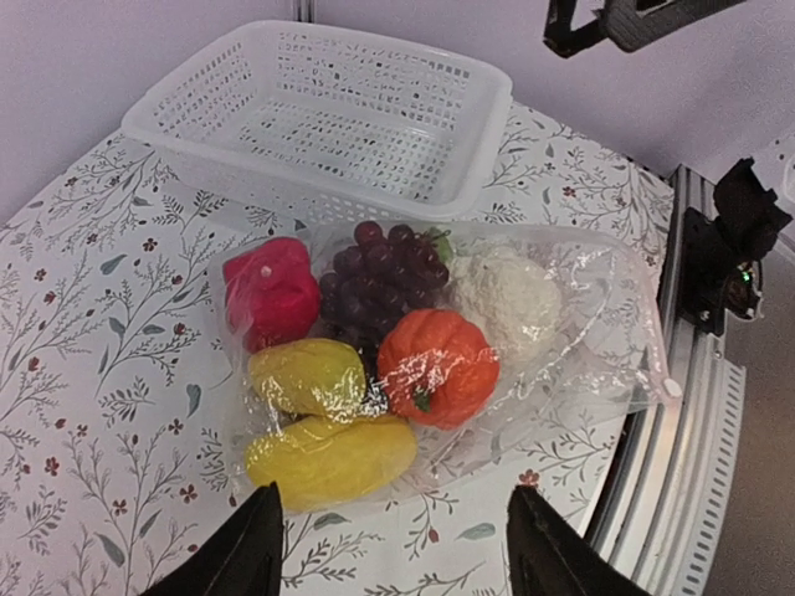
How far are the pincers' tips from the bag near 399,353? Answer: 15.9 centimeters.
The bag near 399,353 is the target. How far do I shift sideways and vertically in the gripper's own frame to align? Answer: Right: 0.2 centimeters, down: 5.4 centimeters.
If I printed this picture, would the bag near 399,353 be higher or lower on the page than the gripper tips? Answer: Higher.
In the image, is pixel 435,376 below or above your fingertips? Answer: Above.
